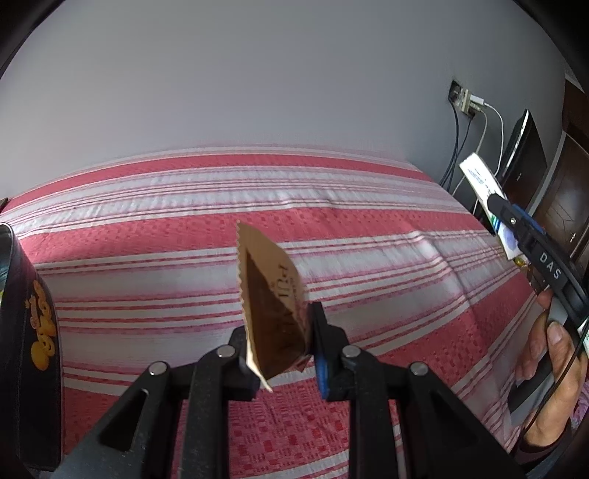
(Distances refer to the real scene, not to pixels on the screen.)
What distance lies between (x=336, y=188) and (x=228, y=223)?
0.539 feet

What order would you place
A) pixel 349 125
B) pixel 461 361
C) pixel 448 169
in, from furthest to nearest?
1. pixel 448 169
2. pixel 349 125
3. pixel 461 361

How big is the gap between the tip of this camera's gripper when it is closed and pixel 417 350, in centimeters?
10.7

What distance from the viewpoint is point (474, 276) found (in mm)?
214

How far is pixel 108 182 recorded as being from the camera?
240 mm

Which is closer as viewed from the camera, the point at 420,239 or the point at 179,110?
the point at 420,239

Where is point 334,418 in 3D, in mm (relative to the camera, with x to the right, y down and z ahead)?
(27, 96, 102)

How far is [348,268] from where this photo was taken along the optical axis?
0.631 feet

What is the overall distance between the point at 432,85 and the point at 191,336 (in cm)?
67.8

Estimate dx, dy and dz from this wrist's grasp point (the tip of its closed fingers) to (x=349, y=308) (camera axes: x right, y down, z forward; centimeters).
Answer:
(4.6, 0.8, 3.1)

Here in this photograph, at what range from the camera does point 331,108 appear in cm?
36.8

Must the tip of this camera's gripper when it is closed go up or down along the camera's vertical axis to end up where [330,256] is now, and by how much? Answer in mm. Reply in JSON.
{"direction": "up", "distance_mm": 31}

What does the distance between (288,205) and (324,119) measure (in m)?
0.26

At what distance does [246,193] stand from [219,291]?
0.453 ft

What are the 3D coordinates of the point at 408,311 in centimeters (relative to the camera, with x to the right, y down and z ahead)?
(10.1, 5.0, 16.6)

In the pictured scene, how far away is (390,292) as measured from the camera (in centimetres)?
17.8

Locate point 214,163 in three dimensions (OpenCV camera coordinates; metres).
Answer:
(-0.109, -0.131, 0.303)

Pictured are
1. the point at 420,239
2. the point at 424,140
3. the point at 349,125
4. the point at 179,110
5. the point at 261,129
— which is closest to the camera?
the point at 420,239

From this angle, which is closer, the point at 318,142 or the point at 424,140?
the point at 318,142

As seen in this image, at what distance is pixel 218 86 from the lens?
28.0 cm

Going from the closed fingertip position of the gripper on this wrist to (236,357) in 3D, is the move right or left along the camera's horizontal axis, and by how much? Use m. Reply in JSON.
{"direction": "left", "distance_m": 0.019}

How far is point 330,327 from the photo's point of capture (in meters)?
0.10

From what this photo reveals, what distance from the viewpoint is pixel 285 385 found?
4.52 inches

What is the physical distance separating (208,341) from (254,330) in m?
0.07

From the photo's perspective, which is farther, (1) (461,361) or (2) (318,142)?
(2) (318,142)

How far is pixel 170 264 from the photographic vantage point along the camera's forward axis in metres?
0.17

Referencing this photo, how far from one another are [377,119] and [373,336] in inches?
18.15
